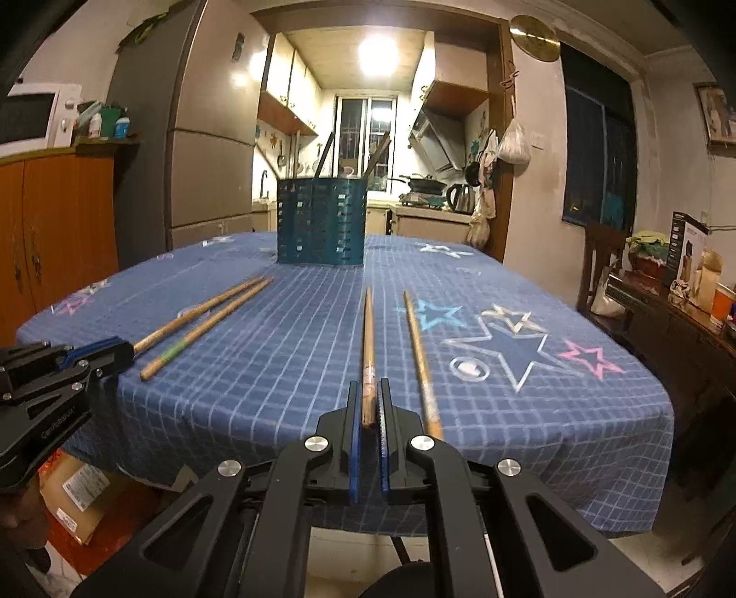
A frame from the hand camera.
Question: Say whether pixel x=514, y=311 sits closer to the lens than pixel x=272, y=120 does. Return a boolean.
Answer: true

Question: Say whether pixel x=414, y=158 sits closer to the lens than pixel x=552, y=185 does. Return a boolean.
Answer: false

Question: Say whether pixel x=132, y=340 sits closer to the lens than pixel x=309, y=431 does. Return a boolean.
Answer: false

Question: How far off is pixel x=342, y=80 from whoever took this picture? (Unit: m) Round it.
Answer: approx. 2.48 m

